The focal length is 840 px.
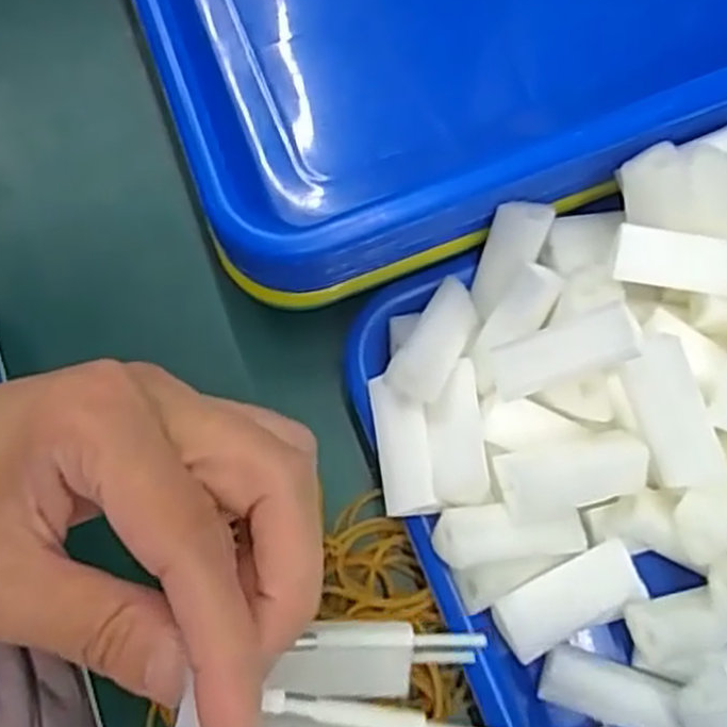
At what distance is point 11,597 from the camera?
194 millimetres

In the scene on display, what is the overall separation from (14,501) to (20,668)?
0.18m

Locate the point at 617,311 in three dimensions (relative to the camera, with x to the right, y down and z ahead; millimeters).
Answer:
(76, -18, 252)

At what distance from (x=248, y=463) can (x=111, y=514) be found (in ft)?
0.10

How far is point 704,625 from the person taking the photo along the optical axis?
0.27 meters

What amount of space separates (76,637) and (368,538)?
125 mm

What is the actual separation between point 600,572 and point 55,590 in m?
0.16

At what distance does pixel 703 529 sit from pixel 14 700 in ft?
0.86

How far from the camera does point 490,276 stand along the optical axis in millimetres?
289

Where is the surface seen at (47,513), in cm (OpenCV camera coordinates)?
(-7.4, 3.3, 20.4)

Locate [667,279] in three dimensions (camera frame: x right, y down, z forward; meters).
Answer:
(0.098, -0.029, 0.271)

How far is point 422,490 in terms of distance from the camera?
0.27 m

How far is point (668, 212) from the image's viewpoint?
0.859 feet

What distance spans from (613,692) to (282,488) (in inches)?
5.71

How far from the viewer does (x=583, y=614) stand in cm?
27.3

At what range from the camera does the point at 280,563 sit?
196mm

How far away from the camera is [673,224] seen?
0.26 m

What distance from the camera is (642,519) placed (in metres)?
0.27
